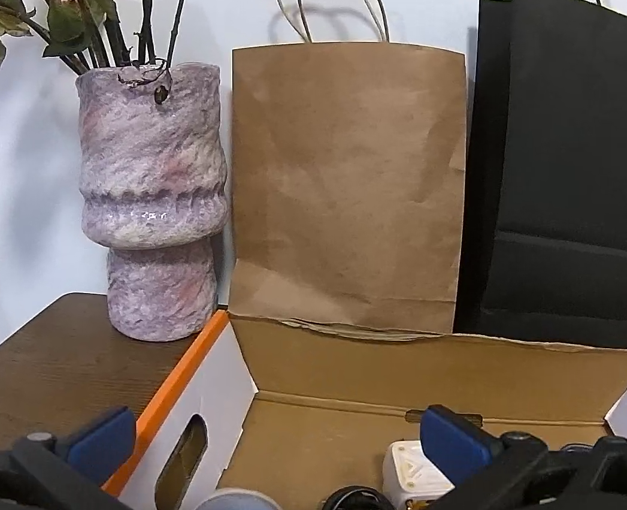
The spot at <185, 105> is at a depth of 33 cm.
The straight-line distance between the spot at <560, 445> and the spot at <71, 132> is 57 cm.
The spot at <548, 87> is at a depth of 29 cm.
